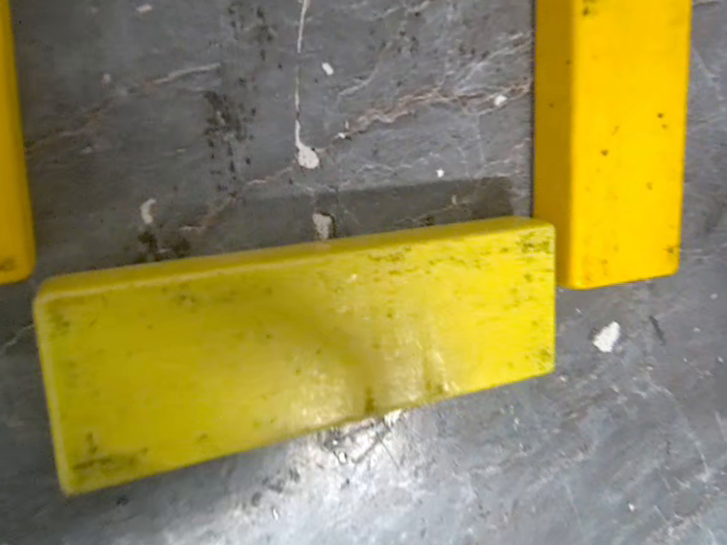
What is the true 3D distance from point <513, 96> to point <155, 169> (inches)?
2.8 in
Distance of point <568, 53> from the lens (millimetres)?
118 mm
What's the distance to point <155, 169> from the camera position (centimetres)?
10.8 cm
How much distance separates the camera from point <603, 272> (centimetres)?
12.7 cm
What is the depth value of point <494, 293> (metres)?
0.119 m
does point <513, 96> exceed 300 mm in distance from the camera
no
